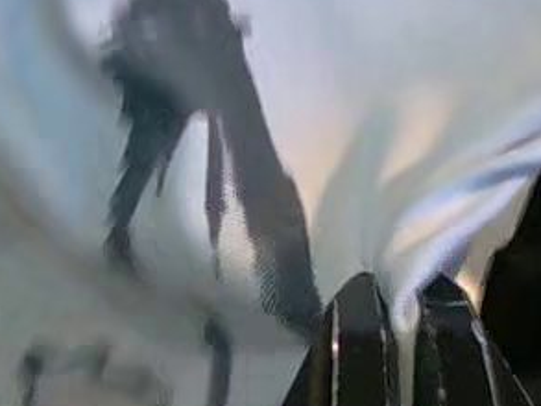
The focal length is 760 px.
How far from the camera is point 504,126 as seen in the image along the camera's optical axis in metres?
0.114

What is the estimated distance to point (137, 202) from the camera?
5.87 inches

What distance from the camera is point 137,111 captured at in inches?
5.92

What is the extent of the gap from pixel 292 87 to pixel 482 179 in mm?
43

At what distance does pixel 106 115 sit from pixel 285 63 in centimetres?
4.1

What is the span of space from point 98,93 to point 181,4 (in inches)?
0.99

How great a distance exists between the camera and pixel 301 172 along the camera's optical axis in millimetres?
129

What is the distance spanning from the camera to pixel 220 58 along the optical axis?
0.469ft

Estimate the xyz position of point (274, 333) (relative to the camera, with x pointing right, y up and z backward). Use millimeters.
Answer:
(1, -23, -135)

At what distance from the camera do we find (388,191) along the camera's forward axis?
0.116m

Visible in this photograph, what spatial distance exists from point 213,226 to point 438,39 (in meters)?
0.052

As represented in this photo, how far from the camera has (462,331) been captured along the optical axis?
8.4 cm

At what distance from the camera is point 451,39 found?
0.434 feet

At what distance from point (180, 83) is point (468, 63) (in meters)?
0.054

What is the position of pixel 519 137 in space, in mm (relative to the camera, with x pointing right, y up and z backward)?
(38, 10, -112)

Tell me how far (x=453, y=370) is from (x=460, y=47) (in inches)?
2.79

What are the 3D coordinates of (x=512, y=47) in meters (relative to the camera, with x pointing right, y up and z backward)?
(0.042, 0.027, -0.126)

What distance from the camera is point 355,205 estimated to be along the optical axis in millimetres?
119
